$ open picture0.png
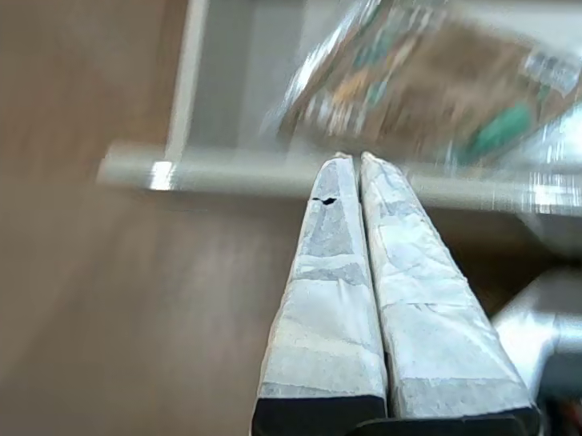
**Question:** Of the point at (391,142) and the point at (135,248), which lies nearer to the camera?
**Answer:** The point at (391,142).

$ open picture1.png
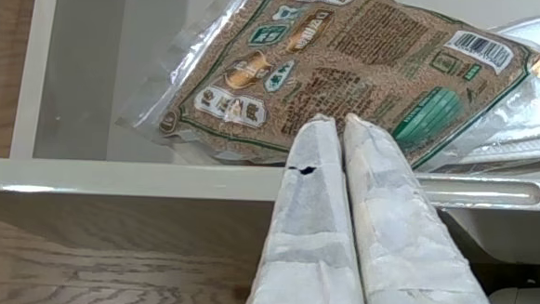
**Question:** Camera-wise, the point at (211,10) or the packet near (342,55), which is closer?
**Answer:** The packet near (342,55).

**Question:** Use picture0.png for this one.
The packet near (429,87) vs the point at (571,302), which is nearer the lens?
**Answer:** The packet near (429,87).

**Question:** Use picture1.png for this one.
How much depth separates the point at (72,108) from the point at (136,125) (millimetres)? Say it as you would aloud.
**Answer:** One hundred one millimetres.

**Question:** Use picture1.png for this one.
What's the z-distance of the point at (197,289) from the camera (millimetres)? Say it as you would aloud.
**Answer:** Nine hundred thirty-one millimetres.

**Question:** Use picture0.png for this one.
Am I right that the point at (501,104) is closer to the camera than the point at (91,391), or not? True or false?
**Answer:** True.

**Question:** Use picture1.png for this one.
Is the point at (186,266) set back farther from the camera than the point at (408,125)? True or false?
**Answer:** True.

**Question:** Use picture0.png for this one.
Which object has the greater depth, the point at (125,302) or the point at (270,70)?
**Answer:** The point at (125,302).

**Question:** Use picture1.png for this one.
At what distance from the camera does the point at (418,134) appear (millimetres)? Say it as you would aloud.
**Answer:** Four hundred forty-eight millimetres.

